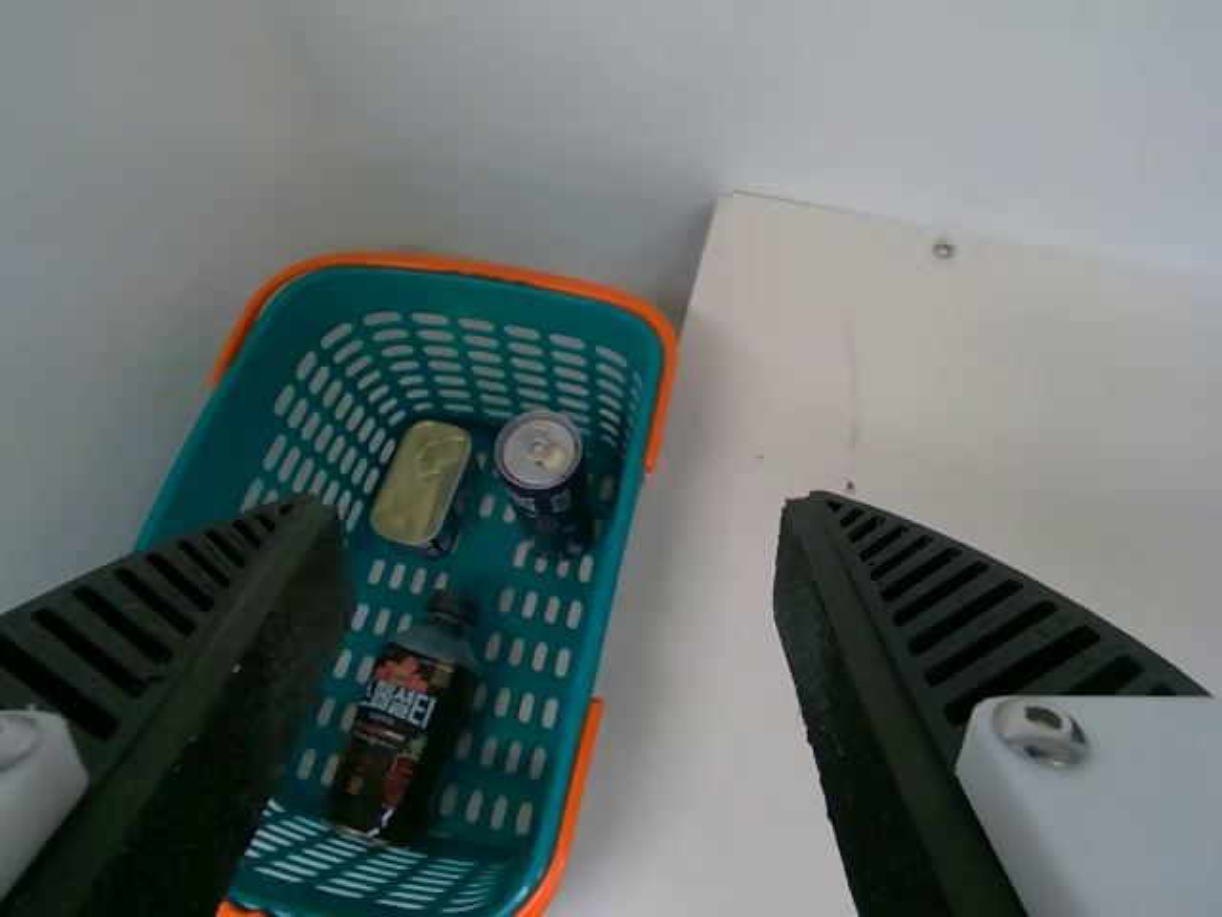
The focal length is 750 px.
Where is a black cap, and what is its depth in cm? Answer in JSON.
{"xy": [451, 606], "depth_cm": 53.0}
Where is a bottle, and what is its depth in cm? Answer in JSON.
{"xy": [413, 707], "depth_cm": 48.6}
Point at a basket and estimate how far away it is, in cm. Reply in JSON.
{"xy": [358, 344], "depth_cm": 54.8}
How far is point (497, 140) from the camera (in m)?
0.59
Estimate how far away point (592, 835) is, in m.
0.39
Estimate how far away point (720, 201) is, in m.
0.57
